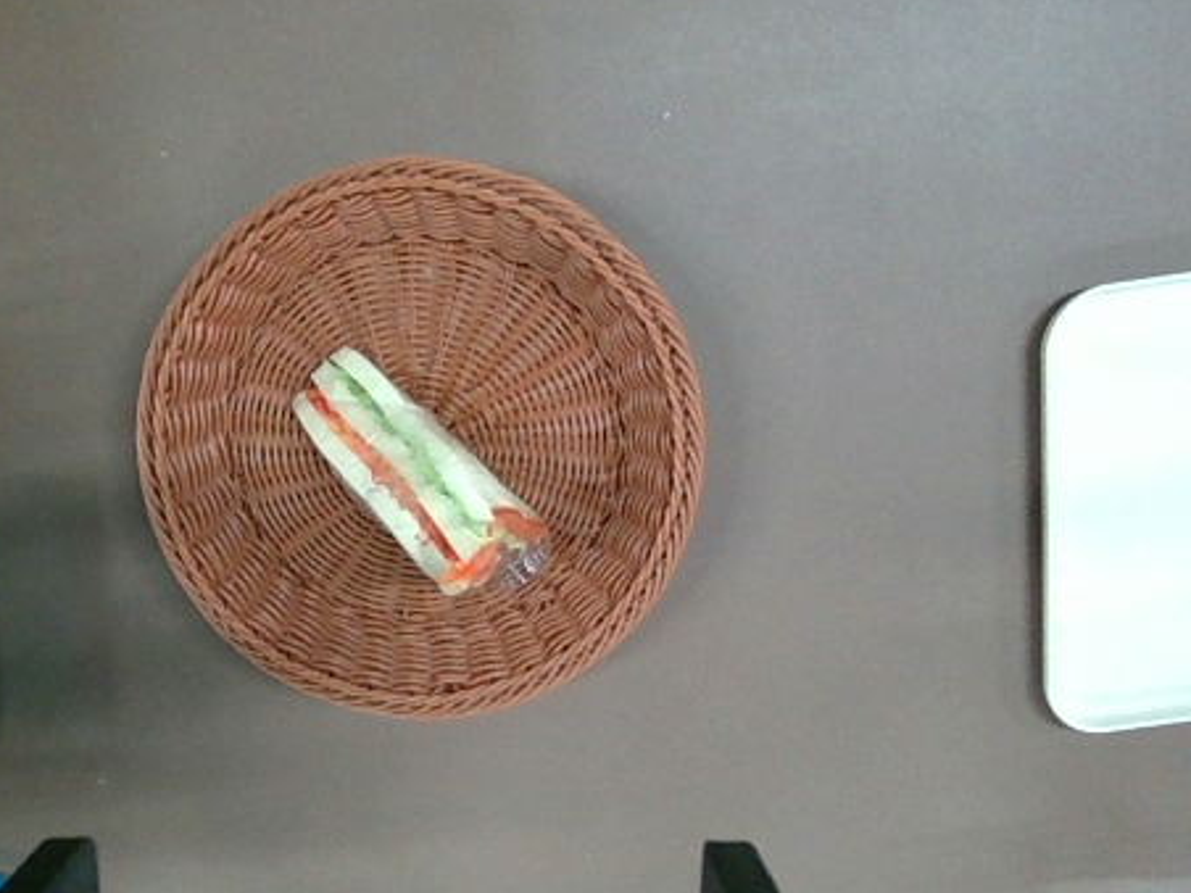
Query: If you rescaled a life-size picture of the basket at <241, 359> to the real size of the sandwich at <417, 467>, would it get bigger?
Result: No
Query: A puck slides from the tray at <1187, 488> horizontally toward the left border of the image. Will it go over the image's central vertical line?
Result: Yes
